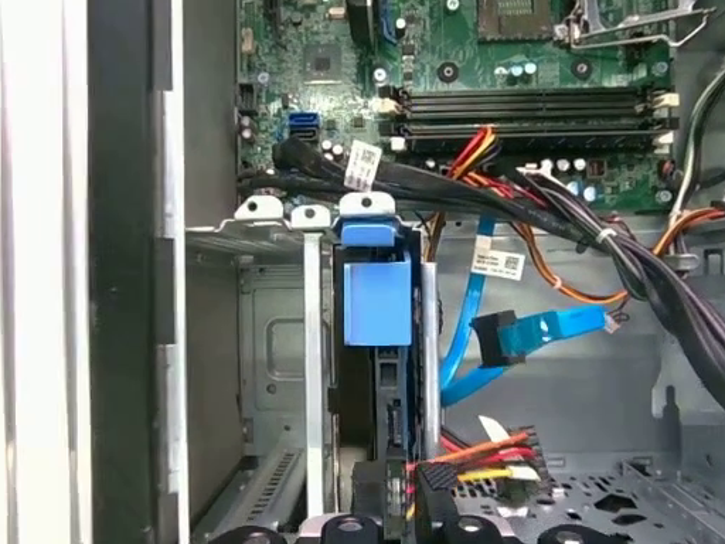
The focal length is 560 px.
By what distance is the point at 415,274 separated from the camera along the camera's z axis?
0.188m

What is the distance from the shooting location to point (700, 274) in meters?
0.280

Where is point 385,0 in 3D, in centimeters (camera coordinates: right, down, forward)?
(1.3, -15.1, 31.1)

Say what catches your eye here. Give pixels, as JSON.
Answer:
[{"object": "red-and-yellow disk wire", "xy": [493, 448]}]

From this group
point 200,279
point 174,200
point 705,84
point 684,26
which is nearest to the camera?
point 174,200

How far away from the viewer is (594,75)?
0.316 meters

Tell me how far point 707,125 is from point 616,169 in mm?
61

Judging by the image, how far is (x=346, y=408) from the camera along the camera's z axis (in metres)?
0.183

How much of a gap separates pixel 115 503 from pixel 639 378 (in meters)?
0.287

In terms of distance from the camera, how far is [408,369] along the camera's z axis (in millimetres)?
184

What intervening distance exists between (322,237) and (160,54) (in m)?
0.074

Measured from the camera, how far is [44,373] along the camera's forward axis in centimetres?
34.7

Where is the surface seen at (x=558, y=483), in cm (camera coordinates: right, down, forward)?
(10.9, 11.7, 31.0)

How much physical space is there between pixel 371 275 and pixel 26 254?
273 millimetres

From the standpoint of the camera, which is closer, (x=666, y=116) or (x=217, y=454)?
(x=217, y=454)

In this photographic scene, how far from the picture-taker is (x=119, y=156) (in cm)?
16.4

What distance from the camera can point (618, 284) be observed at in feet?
1.053

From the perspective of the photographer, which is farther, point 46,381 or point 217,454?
point 46,381
